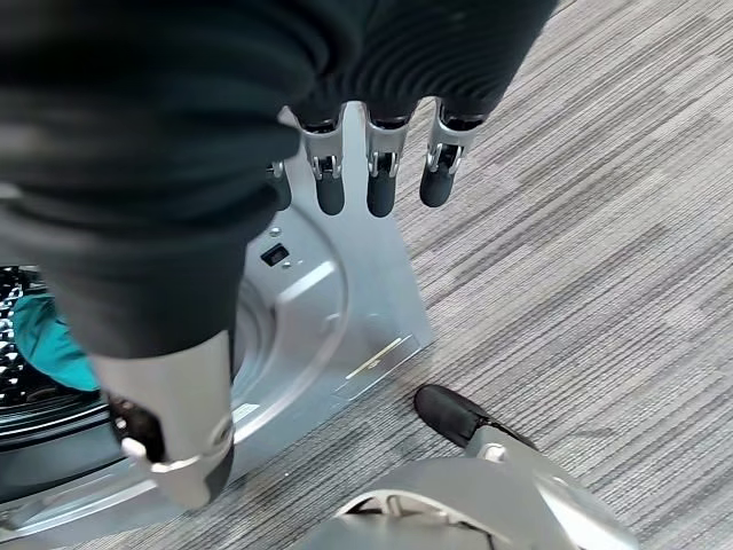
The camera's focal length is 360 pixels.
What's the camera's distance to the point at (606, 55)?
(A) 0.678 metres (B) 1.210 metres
(A)
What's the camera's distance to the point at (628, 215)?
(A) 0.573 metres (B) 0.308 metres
(A)
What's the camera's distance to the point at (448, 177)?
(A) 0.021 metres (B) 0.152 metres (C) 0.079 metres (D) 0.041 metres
(B)
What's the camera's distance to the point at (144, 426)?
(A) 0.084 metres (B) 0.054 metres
(A)
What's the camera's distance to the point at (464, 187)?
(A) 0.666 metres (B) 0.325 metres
(A)
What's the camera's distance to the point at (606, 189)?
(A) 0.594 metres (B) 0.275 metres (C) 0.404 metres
(A)
